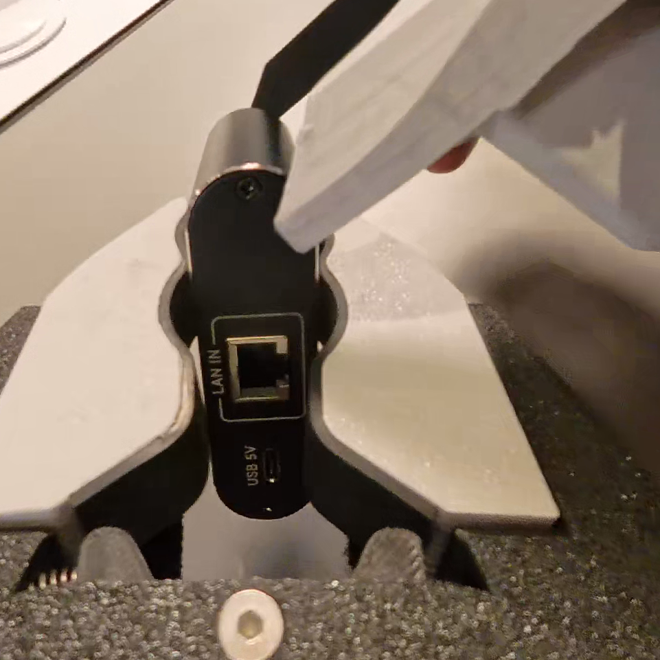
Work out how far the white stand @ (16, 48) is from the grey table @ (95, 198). approximately 176 mm
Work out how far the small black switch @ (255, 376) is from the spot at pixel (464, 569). approximately 48 mm
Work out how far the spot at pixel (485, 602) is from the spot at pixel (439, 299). approximately 51 mm
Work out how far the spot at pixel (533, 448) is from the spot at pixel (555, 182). approximately 38 mm
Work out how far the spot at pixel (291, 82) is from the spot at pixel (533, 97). approximately 101 mm
